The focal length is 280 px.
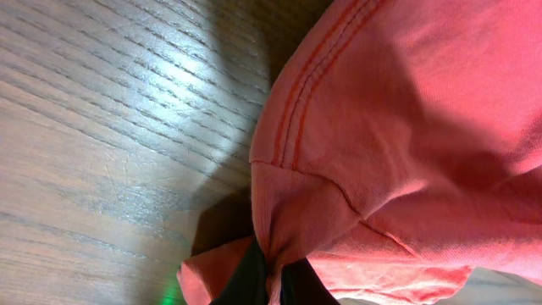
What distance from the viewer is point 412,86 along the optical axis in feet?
0.367

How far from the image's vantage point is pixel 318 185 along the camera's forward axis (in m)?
0.114

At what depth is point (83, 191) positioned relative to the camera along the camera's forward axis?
0.135 m

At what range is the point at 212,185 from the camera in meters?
0.138

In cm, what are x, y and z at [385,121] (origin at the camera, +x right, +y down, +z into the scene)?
(4.9, -1.4, 11.9)

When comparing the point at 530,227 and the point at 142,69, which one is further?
the point at 530,227

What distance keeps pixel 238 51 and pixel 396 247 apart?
0.125 m

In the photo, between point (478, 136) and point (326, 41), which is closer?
point (326, 41)

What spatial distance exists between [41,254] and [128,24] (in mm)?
152

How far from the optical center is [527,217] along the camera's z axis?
156 millimetres

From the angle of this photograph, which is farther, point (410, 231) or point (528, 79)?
point (410, 231)

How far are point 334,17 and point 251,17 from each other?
0.093ft

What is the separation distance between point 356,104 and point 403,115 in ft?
0.077

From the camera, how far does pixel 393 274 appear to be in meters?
0.177

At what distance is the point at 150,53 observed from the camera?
0.099 m

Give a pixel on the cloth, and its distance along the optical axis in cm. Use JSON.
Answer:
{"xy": [406, 127], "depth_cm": 12.2}

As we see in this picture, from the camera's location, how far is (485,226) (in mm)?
153

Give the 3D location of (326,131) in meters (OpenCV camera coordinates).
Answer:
(0.022, -0.009, 0.113)
